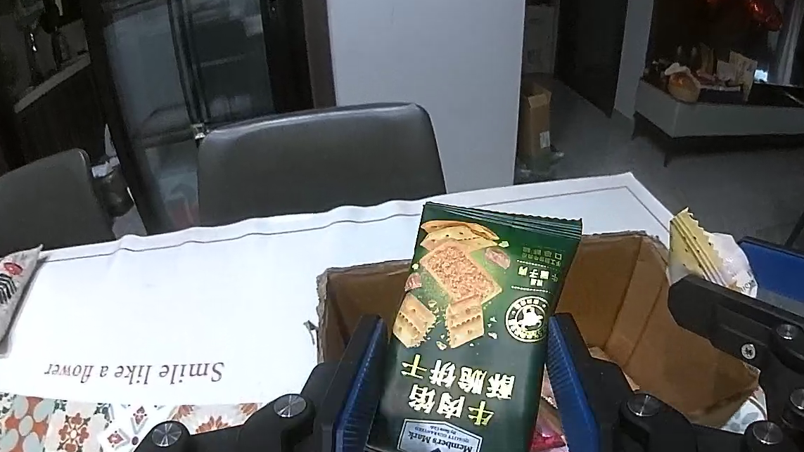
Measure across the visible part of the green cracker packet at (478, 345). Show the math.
True span ≈ 4.2 cm
Edge pixels: (393, 331), (544, 357)
Span in pixels = √((544 - 393)² + (357 - 331)²) = 153 px
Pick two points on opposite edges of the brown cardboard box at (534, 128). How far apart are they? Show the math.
True span ≈ 28.9 cm
Edge pixels: (534, 160), (535, 81)
Span in pixels = √((535 - 534)² + (160 - 81)²) = 79 px
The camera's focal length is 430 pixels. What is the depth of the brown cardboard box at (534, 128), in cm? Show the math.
Distance = focal length × true span / span in pixels = 430 × 28.9 / 79 = 157.3 cm
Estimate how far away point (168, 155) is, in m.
1.291
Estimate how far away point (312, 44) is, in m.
1.134
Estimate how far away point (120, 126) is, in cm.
113.1
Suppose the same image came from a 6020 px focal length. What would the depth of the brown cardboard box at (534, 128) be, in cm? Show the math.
Distance = focal length × true span / span in pixels = 6020 × 28.9 / 79 = 2202.3 cm
